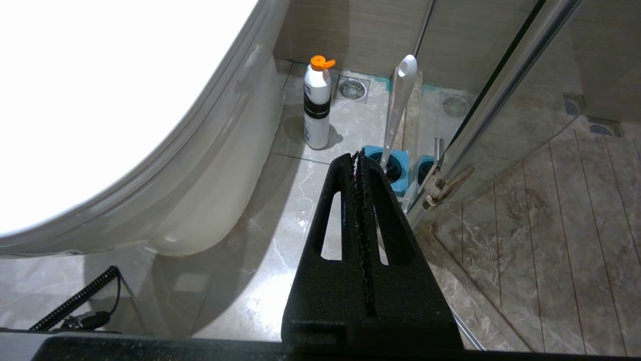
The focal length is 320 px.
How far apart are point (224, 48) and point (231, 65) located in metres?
0.029

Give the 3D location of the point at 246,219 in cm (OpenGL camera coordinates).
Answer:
(-16.0, -8.9, -73.3)

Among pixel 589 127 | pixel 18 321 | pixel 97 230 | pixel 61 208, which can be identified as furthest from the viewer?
pixel 589 127

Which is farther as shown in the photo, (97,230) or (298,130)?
(298,130)

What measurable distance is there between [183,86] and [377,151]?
0.405 m

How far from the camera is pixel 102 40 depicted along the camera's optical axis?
40.1cm

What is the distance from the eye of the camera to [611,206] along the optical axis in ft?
2.497

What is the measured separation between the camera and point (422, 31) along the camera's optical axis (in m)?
0.803

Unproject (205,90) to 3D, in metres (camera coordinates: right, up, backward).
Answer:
(-0.130, 0.105, -0.378)

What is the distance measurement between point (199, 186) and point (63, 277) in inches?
17.08

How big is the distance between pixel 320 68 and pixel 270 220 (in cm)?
34.6

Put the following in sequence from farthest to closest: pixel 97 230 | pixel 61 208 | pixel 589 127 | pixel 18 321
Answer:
pixel 589 127 → pixel 18 321 → pixel 97 230 → pixel 61 208

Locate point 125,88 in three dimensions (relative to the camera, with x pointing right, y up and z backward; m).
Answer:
(-0.214, 0.102, -0.363)

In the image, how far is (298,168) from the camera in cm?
80.4

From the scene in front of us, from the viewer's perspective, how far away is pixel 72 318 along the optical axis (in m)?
0.485

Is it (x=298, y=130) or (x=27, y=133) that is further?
(x=298, y=130)

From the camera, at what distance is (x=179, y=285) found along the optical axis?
26.08 inches

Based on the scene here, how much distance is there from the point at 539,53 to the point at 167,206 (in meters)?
0.443

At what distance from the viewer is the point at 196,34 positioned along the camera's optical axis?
1.340ft

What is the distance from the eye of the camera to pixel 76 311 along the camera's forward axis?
0.636 meters

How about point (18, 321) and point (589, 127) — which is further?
point (589, 127)

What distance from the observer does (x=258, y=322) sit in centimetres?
63.4

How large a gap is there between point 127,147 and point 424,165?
0.414 metres
